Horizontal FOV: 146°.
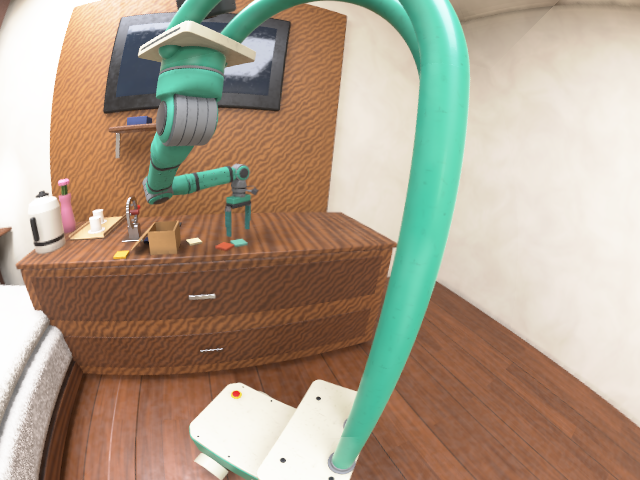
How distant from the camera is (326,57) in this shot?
1537 millimetres

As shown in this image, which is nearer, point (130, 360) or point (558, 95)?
point (130, 360)

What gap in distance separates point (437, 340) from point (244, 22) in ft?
6.725

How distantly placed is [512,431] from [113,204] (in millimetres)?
2860

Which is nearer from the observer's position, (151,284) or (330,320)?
(151,284)

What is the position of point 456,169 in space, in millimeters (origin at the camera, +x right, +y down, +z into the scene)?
(145, -75, 234)

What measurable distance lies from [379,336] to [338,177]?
1.778 m

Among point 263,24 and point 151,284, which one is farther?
point 263,24

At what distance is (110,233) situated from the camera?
3.383 feet

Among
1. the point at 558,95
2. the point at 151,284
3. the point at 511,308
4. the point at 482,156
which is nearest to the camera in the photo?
the point at 151,284

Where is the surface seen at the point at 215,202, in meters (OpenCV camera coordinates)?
(-0.721, -0.259, 1.625)

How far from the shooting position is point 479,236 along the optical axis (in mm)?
2068

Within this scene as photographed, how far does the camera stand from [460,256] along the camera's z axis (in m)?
2.290

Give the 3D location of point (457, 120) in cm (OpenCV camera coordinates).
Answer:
(14.3, -12.4, 21.5)

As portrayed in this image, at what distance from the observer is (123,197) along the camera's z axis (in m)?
1.332

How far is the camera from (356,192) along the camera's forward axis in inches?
82.68

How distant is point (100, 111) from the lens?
3.462 feet

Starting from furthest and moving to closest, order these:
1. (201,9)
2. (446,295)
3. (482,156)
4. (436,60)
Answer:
(446,295), (482,156), (201,9), (436,60)

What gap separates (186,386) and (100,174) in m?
1.454

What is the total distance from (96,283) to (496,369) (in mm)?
2381

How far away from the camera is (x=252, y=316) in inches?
45.10

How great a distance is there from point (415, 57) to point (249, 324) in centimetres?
121.0

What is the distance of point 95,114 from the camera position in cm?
104.4
